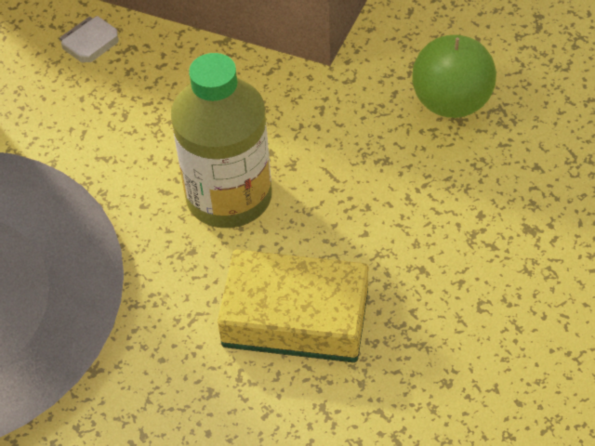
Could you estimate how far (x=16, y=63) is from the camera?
3.246 ft

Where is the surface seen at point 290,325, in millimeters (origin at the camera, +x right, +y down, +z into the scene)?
(-4, 65, 797)

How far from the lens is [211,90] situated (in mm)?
795

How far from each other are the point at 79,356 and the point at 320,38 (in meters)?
0.31

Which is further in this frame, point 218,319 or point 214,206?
point 214,206

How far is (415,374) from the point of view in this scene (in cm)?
80.9

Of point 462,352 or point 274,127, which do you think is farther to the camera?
point 274,127

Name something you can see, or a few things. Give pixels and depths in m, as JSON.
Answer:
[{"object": "plug", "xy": [89, 39], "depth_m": 0.988}]

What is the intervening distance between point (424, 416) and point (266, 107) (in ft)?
0.93

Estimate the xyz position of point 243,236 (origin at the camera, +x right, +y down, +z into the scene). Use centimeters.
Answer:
(-3.8, 0.9, 88.0)

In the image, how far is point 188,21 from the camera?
1004mm

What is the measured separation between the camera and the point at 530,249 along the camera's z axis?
2.836 feet

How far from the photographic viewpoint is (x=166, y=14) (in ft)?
3.31

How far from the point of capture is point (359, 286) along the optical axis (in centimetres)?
81.3

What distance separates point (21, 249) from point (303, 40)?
0.878 ft

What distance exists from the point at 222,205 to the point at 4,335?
170 mm

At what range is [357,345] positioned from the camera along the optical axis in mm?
800
